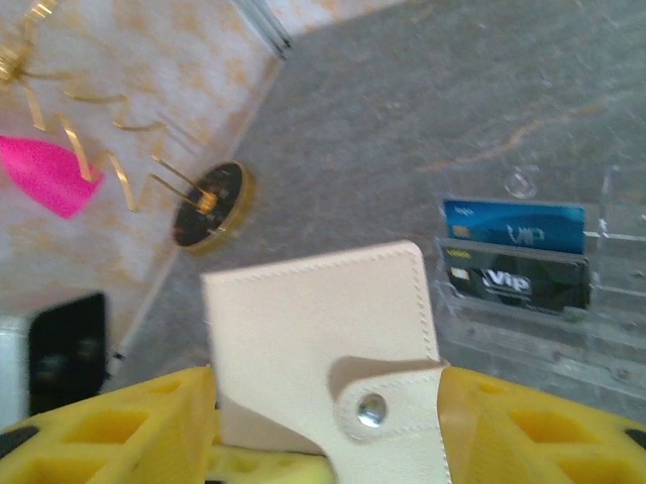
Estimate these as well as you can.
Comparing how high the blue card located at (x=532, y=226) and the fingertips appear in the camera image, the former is higher.
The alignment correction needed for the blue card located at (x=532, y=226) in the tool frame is 0.128 m to the right and 0.028 m down.
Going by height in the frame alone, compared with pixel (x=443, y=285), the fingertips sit lower.
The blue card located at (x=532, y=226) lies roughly 0.202 m from the fingertips.
